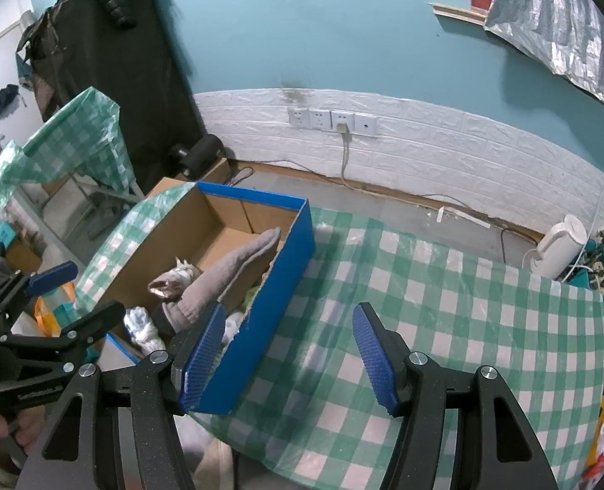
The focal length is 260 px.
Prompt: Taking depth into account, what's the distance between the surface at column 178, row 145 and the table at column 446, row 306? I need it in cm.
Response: 118.2 cm.

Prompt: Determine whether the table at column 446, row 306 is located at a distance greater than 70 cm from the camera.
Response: No.

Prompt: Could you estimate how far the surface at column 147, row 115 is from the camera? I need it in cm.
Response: 82.1 cm.

